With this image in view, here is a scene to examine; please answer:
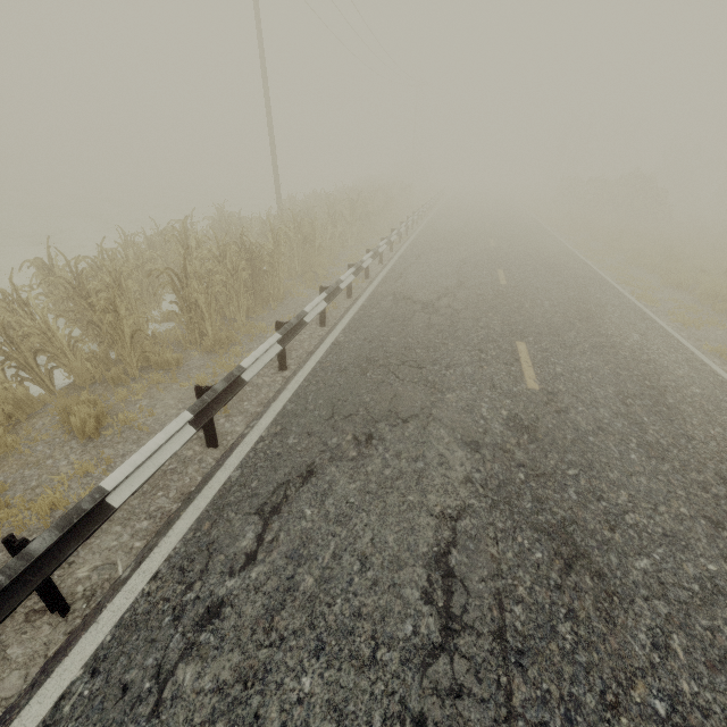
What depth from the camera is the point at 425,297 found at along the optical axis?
9438 mm

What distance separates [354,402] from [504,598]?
2956 millimetres

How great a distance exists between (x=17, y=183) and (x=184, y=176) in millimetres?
22515

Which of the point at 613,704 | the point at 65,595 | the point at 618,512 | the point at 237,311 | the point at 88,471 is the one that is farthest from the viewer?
the point at 237,311

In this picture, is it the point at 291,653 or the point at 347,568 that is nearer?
the point at 291,653

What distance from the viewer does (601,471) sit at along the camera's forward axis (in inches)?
165

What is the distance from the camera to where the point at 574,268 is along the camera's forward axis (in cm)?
1309

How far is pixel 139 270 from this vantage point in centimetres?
836

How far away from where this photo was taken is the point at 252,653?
2.55 metres

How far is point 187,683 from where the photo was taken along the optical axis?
2404 millimetres

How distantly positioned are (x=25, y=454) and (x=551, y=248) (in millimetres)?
18321

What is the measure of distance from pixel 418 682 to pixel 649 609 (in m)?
1.96

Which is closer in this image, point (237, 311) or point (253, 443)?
point (253, 443)

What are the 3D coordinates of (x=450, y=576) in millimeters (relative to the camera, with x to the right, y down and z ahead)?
(729, 1786, 3049)

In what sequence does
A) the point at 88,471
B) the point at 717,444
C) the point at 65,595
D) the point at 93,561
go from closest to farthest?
the point at 65,595 < the point at 93,561 < the point at 88,471 < the point at 717,444

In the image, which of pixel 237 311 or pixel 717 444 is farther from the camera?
pixel 237 311

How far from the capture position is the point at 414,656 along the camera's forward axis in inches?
100

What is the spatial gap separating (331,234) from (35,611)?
42.4ft

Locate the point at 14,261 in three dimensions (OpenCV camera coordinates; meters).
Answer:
(-12.63, -3.68, 13.15)

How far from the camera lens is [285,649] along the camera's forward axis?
8.45ft

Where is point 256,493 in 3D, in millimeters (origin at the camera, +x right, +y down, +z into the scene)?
(-1122, 1359, 3799)
